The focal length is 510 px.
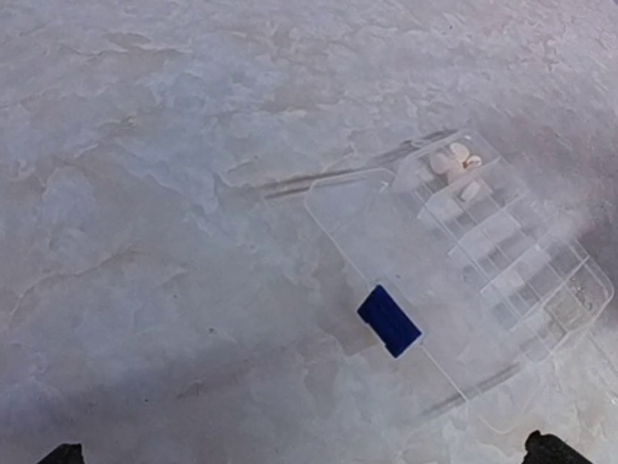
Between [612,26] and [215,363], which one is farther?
[612,26]

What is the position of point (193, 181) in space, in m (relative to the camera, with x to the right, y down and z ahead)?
(-0.054, -0.023, 0.236)

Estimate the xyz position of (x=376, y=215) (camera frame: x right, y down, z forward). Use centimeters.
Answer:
(3.3, -0.8, 25.4)

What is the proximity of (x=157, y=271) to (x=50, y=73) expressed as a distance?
0.451 feet

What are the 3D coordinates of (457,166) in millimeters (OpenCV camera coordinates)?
(84, -37, 280)

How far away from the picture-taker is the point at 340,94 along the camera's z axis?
0.297 metres

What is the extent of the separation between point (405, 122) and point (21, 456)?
26.3cm

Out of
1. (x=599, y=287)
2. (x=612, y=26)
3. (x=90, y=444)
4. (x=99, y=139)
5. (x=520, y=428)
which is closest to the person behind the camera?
(x=90, y=444)

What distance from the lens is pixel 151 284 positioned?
203 mm

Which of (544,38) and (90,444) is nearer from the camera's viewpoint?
(90,444)

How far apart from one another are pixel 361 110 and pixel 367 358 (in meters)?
0.149

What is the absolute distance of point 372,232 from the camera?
0.810 ft

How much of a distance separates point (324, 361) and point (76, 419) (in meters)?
0.101

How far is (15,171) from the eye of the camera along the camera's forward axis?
21.2 centimetres

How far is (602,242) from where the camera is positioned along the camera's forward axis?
29.4cm

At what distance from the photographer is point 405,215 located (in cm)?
25.9

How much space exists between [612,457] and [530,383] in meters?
0.065

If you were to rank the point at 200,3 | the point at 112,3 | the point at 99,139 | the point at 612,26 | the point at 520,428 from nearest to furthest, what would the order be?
the point at 520,428 → the point at 99,139 → the point at 112,3 → the point at 200,3 → the point at 612,26

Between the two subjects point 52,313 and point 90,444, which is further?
point 52,313

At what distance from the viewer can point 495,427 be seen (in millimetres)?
208

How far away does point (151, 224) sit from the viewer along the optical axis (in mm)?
217

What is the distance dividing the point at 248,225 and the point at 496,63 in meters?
0.260

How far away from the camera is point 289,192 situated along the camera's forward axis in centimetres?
24.7
